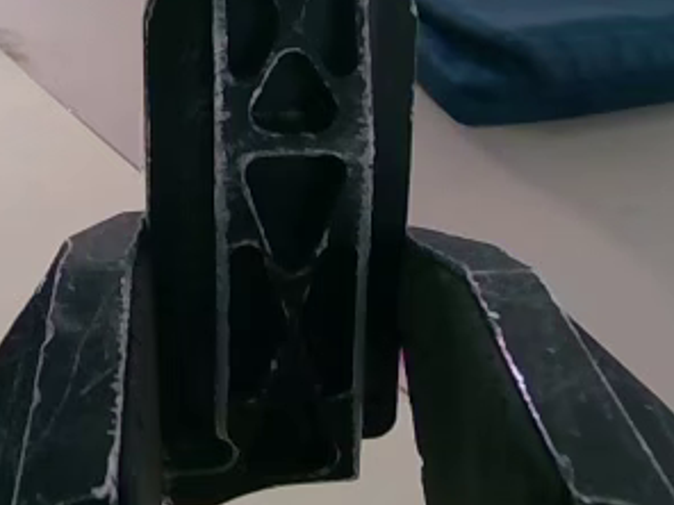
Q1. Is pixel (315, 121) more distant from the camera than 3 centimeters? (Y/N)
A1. Y.

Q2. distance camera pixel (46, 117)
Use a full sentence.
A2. From the lens, pixel (46, 117) is about 34.6 centimeters away.

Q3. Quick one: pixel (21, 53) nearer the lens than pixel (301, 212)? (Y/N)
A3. N.

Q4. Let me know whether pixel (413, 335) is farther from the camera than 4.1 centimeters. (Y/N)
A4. Y.

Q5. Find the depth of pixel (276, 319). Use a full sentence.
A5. From the viewpoint of this photo, pixel (276, 319) is 9.0 centimeters away.

